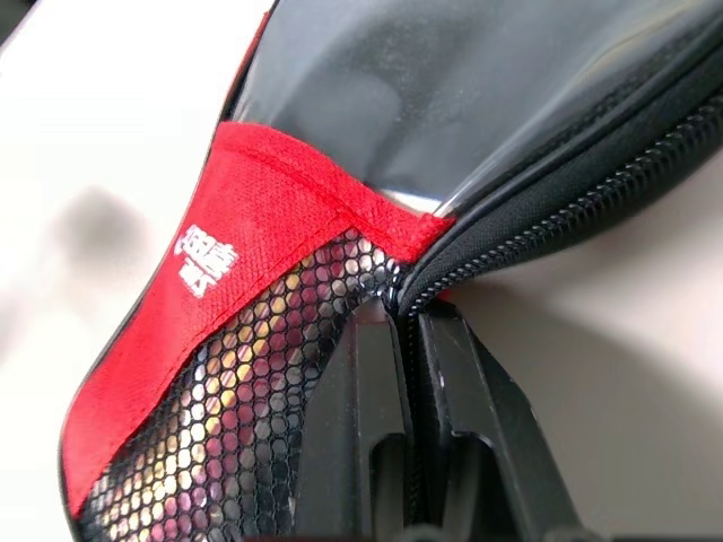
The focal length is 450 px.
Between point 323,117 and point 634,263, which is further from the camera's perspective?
point 323,117

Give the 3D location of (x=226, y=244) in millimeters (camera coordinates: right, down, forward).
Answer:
(-31, -6, 108)

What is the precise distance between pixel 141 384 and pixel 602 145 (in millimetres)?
114

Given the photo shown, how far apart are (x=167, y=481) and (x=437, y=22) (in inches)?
4.89

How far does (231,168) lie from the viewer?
117 mm

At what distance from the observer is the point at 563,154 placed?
68mm

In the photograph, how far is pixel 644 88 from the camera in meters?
0.06

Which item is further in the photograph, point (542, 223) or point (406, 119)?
point (406, 119)

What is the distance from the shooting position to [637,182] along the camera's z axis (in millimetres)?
68

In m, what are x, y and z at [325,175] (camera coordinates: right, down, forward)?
(-0.007, -0.022, 0.103)

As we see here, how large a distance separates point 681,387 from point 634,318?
1.4cm

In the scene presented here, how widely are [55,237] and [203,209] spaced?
0.546 feet

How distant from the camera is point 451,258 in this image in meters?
0.08

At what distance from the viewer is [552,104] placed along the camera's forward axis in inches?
3.20

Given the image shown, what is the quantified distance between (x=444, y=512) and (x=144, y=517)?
0.258ft

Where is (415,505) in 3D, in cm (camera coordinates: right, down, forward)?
(0.9, 3.5, 6.6)

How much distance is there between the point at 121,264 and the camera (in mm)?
194

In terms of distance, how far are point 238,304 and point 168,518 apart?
0.05 m

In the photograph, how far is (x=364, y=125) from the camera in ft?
0.36

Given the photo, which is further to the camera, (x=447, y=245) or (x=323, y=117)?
(x=323, y=117)

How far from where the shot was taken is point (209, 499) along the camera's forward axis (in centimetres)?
9.8
